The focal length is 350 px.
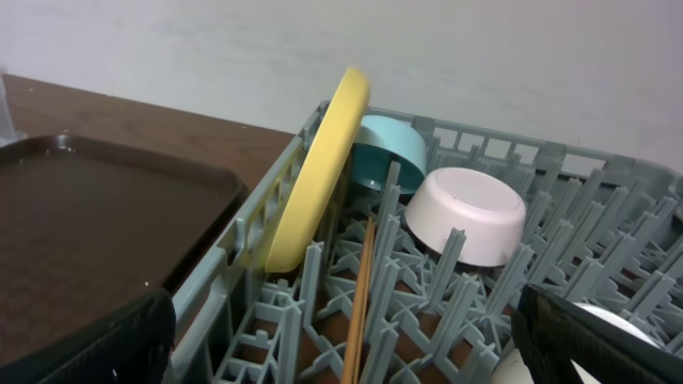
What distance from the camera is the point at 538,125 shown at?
548mm

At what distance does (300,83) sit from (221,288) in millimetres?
444

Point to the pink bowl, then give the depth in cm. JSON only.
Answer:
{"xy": [469, 218], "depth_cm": 30.2}

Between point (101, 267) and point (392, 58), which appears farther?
point (392, 58)

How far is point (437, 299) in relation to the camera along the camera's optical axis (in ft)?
1.004

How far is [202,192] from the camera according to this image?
0.429 m

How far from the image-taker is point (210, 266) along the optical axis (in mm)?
199

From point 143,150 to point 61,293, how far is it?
0.782 feet

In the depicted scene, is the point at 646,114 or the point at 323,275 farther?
the point at 646,114

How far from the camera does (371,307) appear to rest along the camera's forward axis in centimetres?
25.1

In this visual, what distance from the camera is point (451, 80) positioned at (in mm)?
543

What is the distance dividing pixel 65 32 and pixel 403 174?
670 mm

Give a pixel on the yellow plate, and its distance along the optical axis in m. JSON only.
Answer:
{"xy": [319, 170], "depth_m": 0.227}

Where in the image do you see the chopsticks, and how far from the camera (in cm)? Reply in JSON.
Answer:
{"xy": [358, 299], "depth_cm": 27.9}

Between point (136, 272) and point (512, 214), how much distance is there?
34.0cm

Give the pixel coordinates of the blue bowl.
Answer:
(390, 149)

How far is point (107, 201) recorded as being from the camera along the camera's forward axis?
38.7 cm

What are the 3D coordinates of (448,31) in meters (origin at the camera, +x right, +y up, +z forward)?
(0.164, 0.236, 0.512)

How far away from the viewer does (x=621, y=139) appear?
533mm

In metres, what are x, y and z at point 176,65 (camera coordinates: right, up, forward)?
(-0.290, 0.223, 0.616)

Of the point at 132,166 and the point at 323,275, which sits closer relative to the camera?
the point at 323,275
